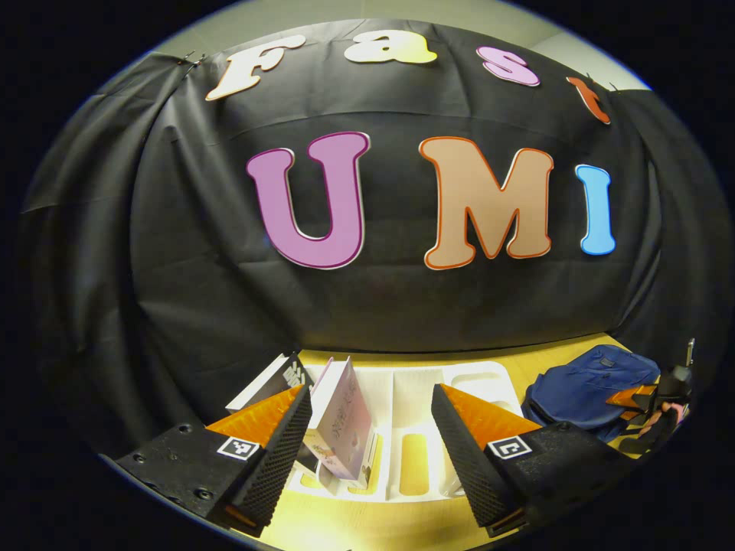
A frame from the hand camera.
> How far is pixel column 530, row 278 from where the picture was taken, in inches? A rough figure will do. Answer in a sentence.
The distance between the lens and pixel column 530, row 278 is 20 in.
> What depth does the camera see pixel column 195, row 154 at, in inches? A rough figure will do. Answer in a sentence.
The camera sees pixel column 195, row 154 at a depth of 18 in.
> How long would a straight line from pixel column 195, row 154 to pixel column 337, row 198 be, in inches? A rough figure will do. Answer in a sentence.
distance from pixel column 195, row 154 to pixel column 337, row 198 is roughly 18 in
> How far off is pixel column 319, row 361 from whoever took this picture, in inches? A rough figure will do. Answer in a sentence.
The camera's distance to pixel column 319, row 361 comes out to 28 in.
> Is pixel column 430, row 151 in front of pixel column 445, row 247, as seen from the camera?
Yes
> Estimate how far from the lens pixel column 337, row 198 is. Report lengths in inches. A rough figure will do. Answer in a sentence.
The camera sees pixel column 337, row 198 at a depth of 17 in.
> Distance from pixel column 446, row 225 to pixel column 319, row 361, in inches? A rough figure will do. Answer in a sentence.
The straight-line distance between pixel column 319, row 361 and pixel column 446, row 225 is 23 in.
